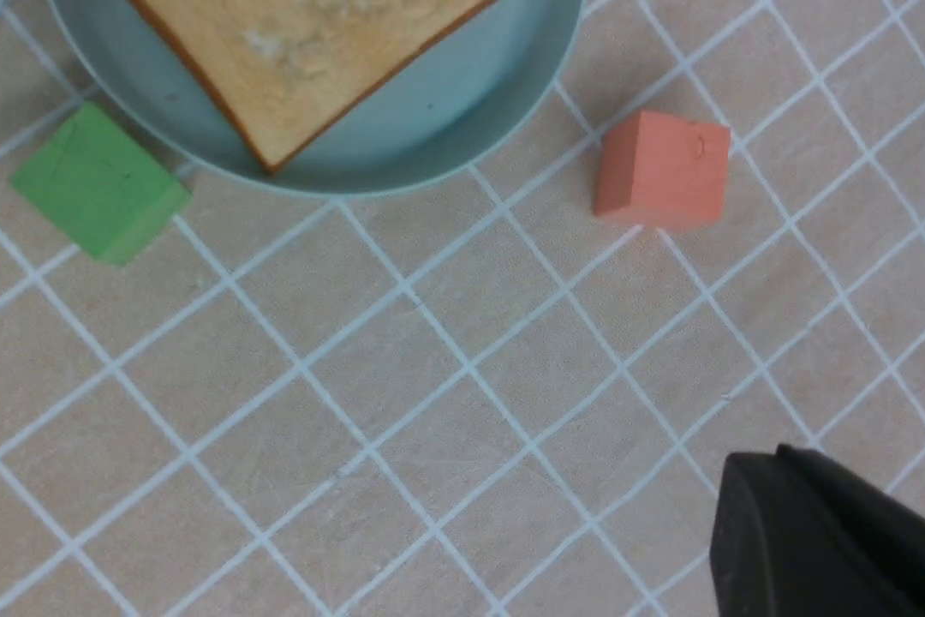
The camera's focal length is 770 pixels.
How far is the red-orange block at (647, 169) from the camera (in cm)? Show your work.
Physical size ≈ 4.8 cm
Opposite edges: (600, 162), (726, 181)
Size in the image = √((726 − 600)² + (181 − 162)²) = 127 px
Distance = focal length × physical size ÷ size in the image = 770 × 4.8 ÷ 127 = 29.1 cm
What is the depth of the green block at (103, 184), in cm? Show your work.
Physical size ≈ 3.5 cm
Opposite edges: (62, 230), (140, 145)
Size in the image = √((140 − 62)² + (230 − 145)²) = 115 px
Distance = focal length × physical size ÷ size in the image = 770 × 3.5 ÷ 115 = 23.4 cm
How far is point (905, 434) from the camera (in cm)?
33.8
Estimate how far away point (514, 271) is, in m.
0.302
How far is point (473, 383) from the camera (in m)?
0.298
